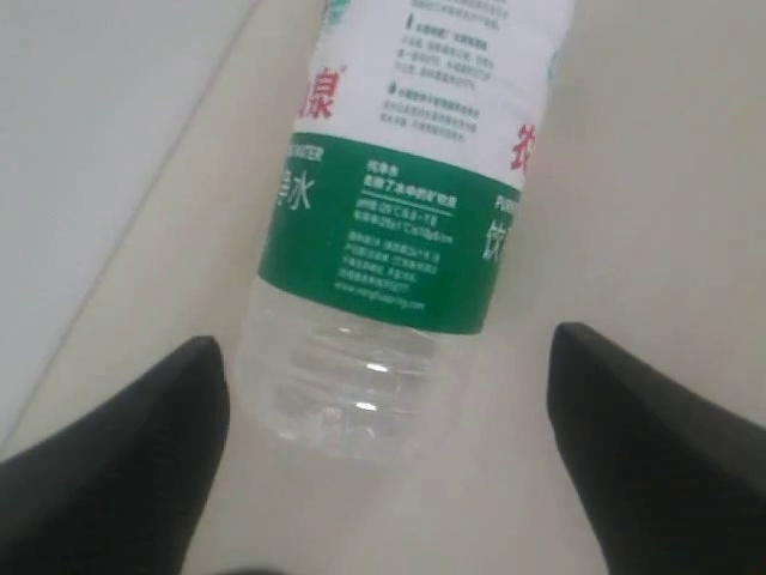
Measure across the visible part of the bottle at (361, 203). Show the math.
Real size ≈ 5.5 cm
Edge pixels: (281, 181), (504, 243)
Apparent size = √((504 - 281)² + (243 - 181)²) = 231 px
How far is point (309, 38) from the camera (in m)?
0.231
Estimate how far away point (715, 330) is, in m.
0.159
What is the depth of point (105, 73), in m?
0.248
